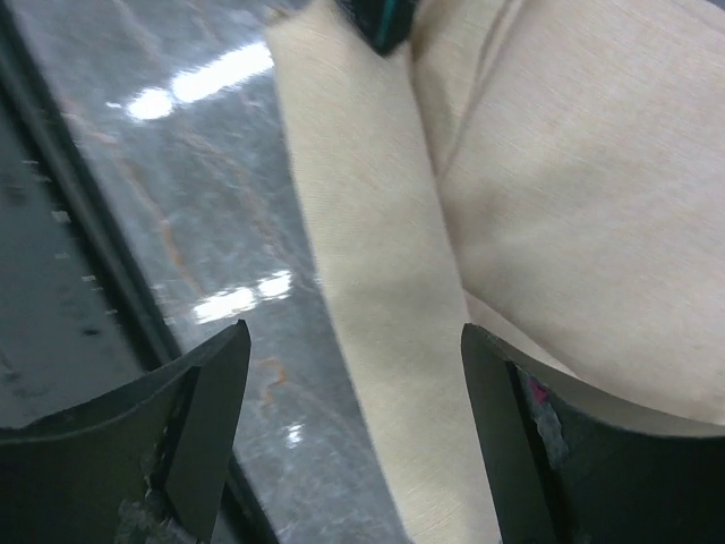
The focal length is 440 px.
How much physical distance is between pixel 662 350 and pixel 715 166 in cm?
8.2

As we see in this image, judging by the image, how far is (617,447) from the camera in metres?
0.061

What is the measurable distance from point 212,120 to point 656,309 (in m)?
0.209

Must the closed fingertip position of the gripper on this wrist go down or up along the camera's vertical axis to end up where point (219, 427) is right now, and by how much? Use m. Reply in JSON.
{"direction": "down", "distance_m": 0.021}

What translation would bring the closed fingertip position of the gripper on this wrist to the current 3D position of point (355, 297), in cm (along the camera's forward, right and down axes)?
(2.5, 0.0, -1.1)

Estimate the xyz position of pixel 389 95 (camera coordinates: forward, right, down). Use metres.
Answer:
(0.160, 0.010, -0.064)

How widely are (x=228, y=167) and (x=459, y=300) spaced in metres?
0.112

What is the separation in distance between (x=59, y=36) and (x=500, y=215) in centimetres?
19.3

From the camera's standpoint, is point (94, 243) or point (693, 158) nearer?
point (693, 158)

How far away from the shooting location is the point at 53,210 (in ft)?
0.641

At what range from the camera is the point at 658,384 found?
0.206m

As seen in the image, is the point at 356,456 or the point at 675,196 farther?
the point at 356,456

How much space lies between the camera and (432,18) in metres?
0.166

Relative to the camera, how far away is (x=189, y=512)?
97 millimetres

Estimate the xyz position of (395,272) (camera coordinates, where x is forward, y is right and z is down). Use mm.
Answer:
(171, 14, 0)

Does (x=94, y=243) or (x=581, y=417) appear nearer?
(x=581, y=417)

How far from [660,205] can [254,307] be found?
0.181 m

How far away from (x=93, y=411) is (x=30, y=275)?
164 mm

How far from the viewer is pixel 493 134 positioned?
6.99 inches

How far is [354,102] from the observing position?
0.522 feet

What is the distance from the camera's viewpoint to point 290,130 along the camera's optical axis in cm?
16.7

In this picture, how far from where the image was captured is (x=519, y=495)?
0.323ft

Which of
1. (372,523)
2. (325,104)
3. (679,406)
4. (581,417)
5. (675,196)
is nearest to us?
(581,417)

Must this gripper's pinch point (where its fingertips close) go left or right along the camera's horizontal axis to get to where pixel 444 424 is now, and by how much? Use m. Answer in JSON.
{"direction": "right", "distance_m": 0.037}

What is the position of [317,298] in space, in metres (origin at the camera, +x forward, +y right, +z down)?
(0.202, -0.019, 0.012)

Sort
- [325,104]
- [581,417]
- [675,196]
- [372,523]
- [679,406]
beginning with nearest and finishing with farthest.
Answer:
[581,417], [325,104], [675,196], [679,406], [372,523]

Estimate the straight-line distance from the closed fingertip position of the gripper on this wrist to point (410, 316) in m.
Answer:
0.034
